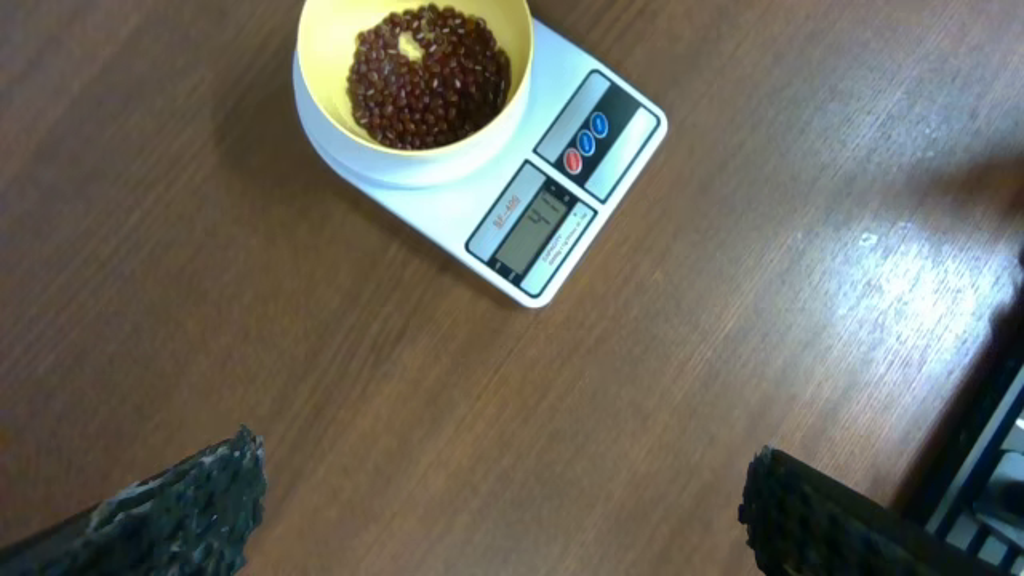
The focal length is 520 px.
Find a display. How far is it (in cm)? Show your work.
Location: (532, 232)
Opposite edges: (507, 266), (556, 198)
Apparent size = sqrt((556 - 507)^2 + (266 - 198)^2) = 84 px
True size ≈ 5.1 cm
Distance = focal length * true size / apparent size = 520 * 5.1 / 84 = 31.6 cm
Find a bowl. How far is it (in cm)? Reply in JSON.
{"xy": [328, 23], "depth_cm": 27.7}
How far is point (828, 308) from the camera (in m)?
0.336
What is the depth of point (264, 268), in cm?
33.5
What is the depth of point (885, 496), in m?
0.325
